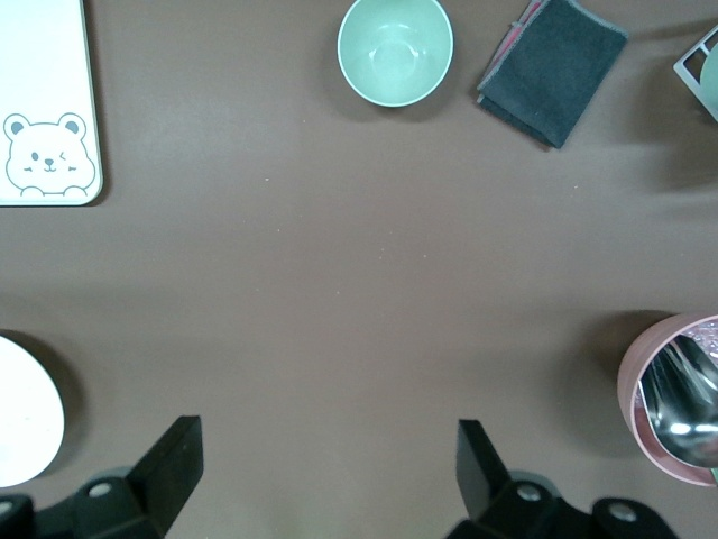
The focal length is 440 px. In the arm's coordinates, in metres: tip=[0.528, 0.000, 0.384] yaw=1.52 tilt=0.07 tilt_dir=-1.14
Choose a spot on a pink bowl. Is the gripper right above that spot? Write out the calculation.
Pink bowl: pixel (644, 348)
Going straight down, the gripper lands at: (369, 273)
Gap right in the picture ≈ 0.305 m
Gap up in the picture ≈ -0.074 m
Picture right, in the arm's axes = (cos(yaw), sin(yaw)) = (cos(1.52), sin(1.52)) = (0.051, 0.999)
Picture up, in the arm's axes = (-sin(yaw), cos(yaw)) = (-0.999, 0.051)
Move = gap right × picture right + gap up × picture up = 0.305 × (0.051, 0.999) + (-0.074) × (-0.999, 0.051) = (0.089, 0.301) m
New position = tip + move = (0.528, 0.000) + (0.089, 0.301) = (0.617, 0.301) m
Length of the move = √(0.089² + 0.301²) = 0.314 m
Lined up (within 0.02 m)? 0.314 ≥ 0.02, so no
